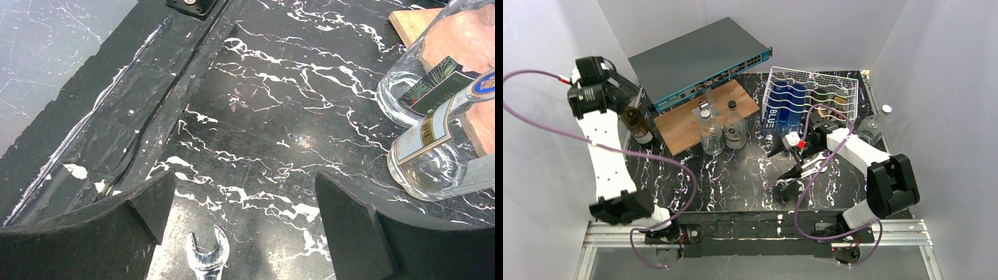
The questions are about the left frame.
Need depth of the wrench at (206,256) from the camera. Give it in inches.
9.7 in
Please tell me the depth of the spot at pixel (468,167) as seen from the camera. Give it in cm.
22.2 cm
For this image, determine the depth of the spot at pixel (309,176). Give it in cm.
29.9 cm
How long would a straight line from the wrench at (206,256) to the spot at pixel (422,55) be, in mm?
310 mm
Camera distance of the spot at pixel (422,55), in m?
0.272 m
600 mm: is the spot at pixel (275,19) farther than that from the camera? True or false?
false
